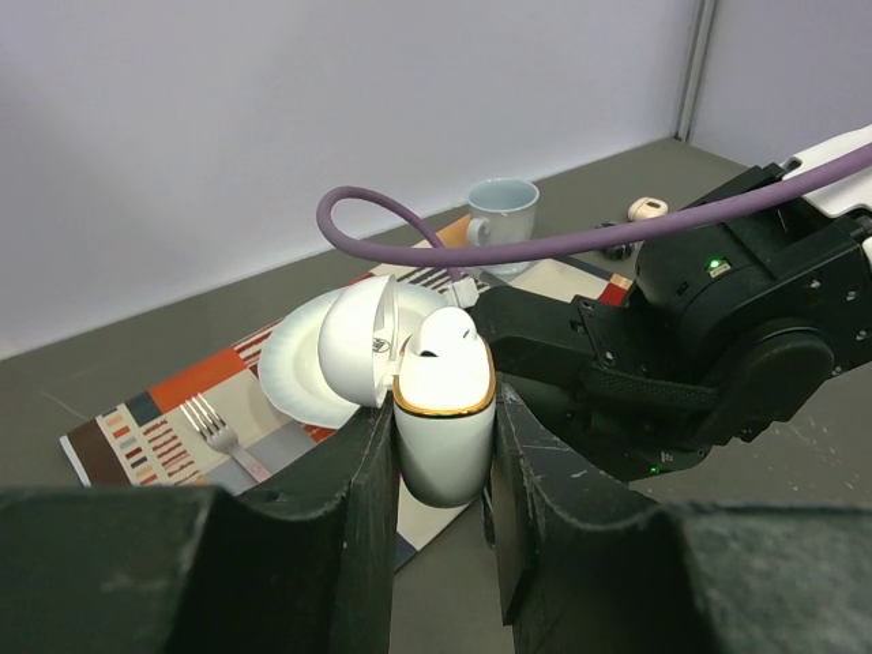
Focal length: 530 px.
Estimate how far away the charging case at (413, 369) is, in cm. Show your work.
Actual span ≈ 5.2 cm
Endpoints: (350, 286), (488, 468)
Apparent span = √((488 - 350)² + (468 - 286)²) = 228 px
Depth = focal length × actual span / apparent span = 530 × 5.2 / 228 = 12.1 cm
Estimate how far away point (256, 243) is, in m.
0.726
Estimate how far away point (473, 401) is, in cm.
11.2
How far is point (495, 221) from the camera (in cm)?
60.4
